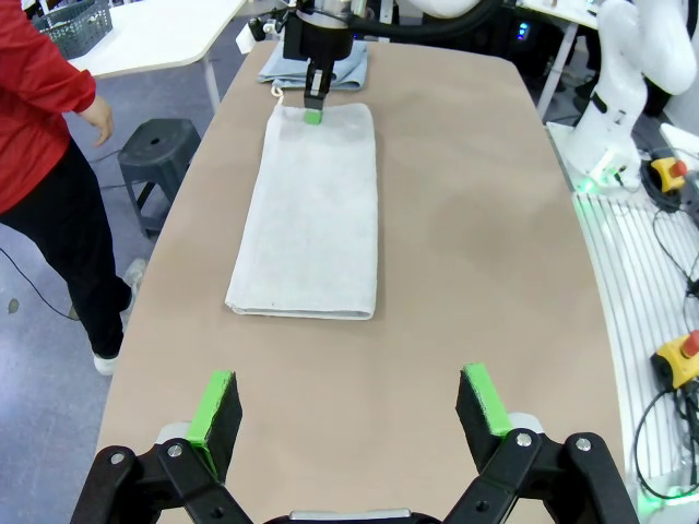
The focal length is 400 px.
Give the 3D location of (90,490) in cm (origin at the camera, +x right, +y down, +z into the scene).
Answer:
(-6.0, 5.2, 6.8)

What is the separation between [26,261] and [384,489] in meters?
2.007

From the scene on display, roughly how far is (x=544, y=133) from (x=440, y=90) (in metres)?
0.213

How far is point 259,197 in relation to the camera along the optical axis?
1.730 feet

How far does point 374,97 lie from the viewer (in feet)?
2.191

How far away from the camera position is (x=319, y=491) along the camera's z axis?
1.112 ft

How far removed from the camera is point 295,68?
0.689 metres

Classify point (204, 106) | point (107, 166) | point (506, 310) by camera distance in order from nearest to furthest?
point (506, 310) < point (107, 166) < point (204, 106)

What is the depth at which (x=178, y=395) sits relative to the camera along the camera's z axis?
385 millimetres

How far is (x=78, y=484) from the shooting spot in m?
1.025

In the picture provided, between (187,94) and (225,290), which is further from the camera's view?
(187,94)

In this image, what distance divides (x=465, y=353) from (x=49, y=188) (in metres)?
0.877

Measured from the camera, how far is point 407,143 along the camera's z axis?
0.600m

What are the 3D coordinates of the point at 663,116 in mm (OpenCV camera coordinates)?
(2430, -1181, 2188)

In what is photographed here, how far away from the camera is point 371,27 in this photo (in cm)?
39.8

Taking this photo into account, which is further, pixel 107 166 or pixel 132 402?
pixel 107 166

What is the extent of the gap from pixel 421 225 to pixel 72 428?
4.694ft

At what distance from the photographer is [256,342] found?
42.2 cm

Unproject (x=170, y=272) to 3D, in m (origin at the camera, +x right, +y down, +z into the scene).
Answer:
(-0.225, 0.004, 0.468)

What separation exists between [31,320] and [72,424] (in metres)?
0.552

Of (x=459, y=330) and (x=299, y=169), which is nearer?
(x=459, y=330)

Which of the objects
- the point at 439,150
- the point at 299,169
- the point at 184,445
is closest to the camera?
the point at 184,445

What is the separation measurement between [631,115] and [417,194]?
527 millimetres
